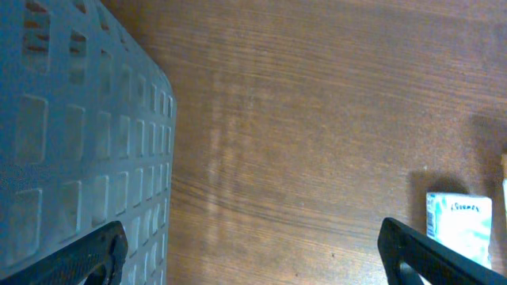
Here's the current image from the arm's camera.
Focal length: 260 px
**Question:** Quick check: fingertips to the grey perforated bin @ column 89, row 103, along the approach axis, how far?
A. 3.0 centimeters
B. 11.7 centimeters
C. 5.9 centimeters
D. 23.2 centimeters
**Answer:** C. 5.9 centimeters

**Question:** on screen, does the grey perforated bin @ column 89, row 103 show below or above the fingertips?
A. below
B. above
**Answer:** B. above

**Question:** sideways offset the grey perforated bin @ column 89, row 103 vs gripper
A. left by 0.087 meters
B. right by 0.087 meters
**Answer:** A. left by 0.087 meters

